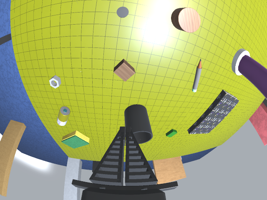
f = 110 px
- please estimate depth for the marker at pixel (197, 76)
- Approximately 0.238 metres.
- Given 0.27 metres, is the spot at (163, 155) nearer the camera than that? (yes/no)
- no
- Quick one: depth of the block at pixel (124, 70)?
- Somewhere near 0.203 metres.
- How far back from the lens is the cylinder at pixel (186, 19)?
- Estimated at 0.134 metres.
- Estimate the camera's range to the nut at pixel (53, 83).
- Maybe 0.215 metres.
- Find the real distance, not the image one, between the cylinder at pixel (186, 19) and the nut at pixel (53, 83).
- Around 0.308 metres, point to point.
